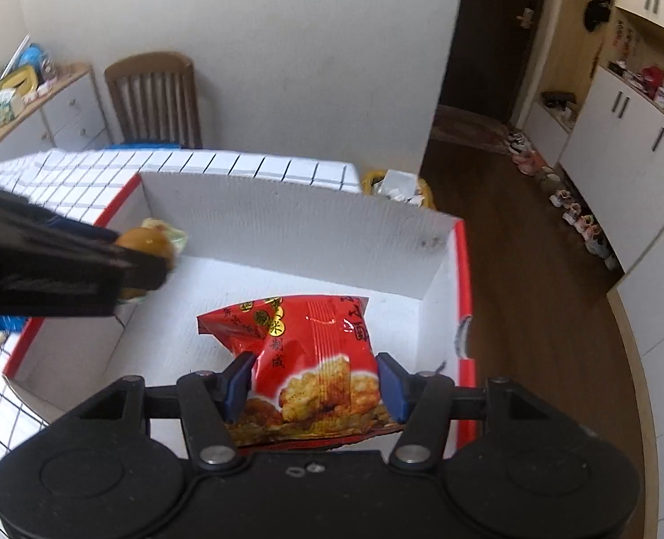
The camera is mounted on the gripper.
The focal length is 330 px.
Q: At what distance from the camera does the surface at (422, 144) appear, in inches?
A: Looks like 43.5 in.
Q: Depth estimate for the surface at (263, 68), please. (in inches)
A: The depth is 36.2 in.
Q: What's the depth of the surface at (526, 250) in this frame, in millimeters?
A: I'd estimate 1471 mm.
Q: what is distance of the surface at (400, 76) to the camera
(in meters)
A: Maybe 0.915 m.
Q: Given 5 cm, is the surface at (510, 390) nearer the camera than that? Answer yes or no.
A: no
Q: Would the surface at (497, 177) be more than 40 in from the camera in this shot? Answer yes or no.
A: yes
